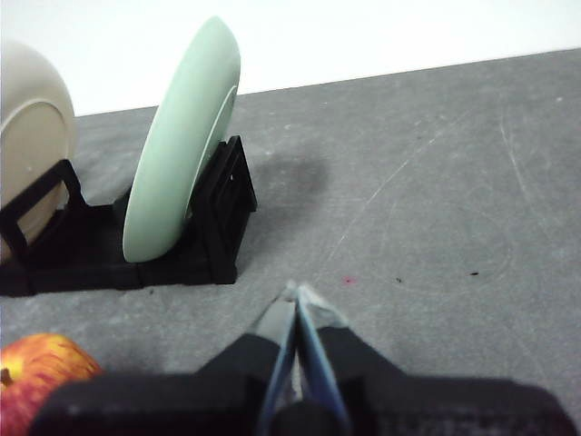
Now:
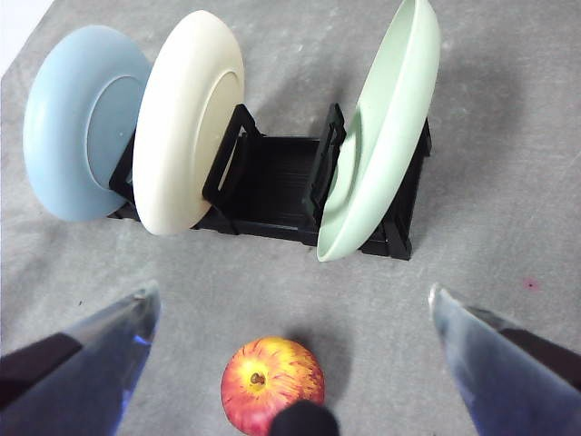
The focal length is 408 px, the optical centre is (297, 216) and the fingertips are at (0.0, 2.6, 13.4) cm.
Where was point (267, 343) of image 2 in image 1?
[30, 337]
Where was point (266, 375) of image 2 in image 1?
[20, 366]
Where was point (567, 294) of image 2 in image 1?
[381, 281]
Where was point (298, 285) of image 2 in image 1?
[100, 329]
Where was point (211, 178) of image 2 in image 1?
[11, 208]
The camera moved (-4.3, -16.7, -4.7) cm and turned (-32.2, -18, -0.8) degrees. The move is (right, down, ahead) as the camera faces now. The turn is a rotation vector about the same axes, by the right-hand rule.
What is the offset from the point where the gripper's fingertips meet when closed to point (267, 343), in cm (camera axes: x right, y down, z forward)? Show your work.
Match in image 1: (30, 337)
Lens distortion: small
Without the rotation = (30, 337) rotated by (32.2, 18, 0.8) degrees = (188, 97)
Disparity in y = 97 − 343 = -246 px
Pixels from centre = 97 − 216 = -119 px
Depth = (focal length × move down − pixels from centre × move ahead) / disparity = (408 × (-16.7) − (-119) × (-4.7)) / (-246) = (-6813.6 − 559.3) / (-246) = -7372.9 / (-246) = 30.0 cm
Right of the camera = (x − centre x) × depth / focal length = (267 − 297) × 30.0 / 408 = -2.2 cm
Down from the camera = (y − centre y) × depth / focal length = (343 − 216) × 30.0 / 408 = 9.3 cm
From the fingertips = (right, down, depth) − fingertips = (-2.2, 9.3, 30.0) − (0.0, 2.6, 13.4) = (-2.2, 6.7, 16.6) cm
If I closed now, would that point be between the fingertips? no
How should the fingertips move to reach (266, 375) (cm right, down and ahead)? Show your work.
Match in image 1: (20, 366)
Lens distortion: small
Without the rotation = (20, 366) rotated by (32.2, 18, 0.8) degrees = (186, 121)
Disparity in y = 121 − 375 = -254 px
Pixels from centre = 121 − 216 = -95 px
Depth = (focal length × move down − pixels from centre × move ahead) / disparity = (408 × (-16.7) − (-95) × (-4.7)) / (-254) = (-6813.6 − 446.5) / (-254) = -7260.1 / (-254) = 28.6 cm
Right of the camera = (x − centre x) × depth / focal length = (266 − 297) × 28.6 / 408 = -2.2 cm
Down from the camera = (y − centre y) × depth / focal length = (375 − 216) × 28.6 / 408 = 11.1 cm
From the fingertips = (right, down, depth) − fingertips = (-2.2, 11.1, 28.6) − (0.0, 2.6, 13.4) = (-2.2, 8.5, 15.2) cm
If I closed now, would that point be between the fingertips? no
